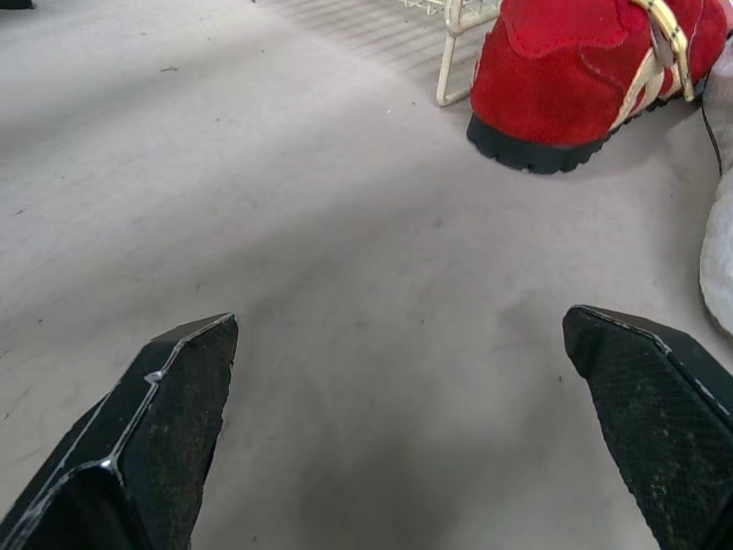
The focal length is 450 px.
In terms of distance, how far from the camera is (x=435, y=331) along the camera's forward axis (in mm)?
121

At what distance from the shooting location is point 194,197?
0.517 ft

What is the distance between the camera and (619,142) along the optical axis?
0.615 feet

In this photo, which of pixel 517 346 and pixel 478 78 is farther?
pixel 478 78

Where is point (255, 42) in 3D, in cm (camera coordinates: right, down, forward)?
(-6.0, -13.1, 24.6)

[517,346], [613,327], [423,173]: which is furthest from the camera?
[423,173]

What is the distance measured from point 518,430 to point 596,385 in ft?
0.072

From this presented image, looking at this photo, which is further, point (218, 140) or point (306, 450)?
point (218, 140)

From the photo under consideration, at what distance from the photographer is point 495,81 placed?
163mm

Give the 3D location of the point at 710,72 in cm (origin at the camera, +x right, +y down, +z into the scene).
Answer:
(15.7, -9.3, 19.8)

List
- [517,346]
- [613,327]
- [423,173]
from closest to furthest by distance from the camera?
[613,327]
[517,346]
[423,173]

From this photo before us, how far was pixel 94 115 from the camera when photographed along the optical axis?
19.4cm

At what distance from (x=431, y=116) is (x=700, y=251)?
0.115m

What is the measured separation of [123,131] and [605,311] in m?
0.191

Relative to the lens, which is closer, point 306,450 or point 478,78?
point 306,450

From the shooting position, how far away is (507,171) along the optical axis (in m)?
0.172

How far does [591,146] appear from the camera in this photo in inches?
6.66

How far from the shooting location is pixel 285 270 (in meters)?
0.135

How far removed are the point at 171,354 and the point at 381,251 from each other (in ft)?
0.261

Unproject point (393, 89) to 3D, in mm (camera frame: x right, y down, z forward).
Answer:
(14, -89, 210)

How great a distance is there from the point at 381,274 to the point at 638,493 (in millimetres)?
81

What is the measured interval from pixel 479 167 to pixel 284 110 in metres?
0.090

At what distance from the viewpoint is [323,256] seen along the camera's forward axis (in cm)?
13.9
